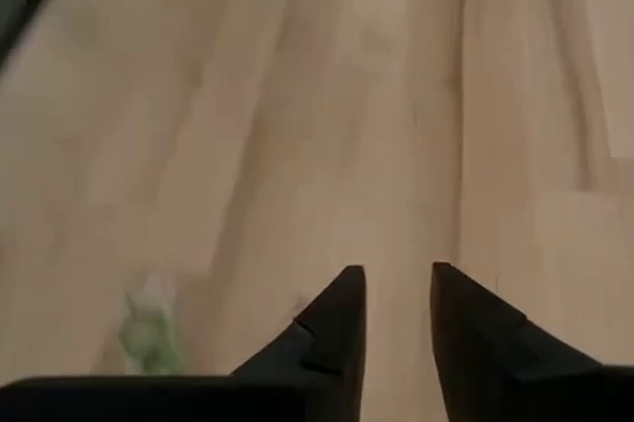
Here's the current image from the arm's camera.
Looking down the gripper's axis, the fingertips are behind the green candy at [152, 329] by 10.3 cm.
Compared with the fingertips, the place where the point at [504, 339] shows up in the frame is lower.
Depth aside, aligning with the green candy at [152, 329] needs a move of 11.5 cm left and 8.8 cm down.
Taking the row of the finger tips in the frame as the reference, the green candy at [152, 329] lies below it.
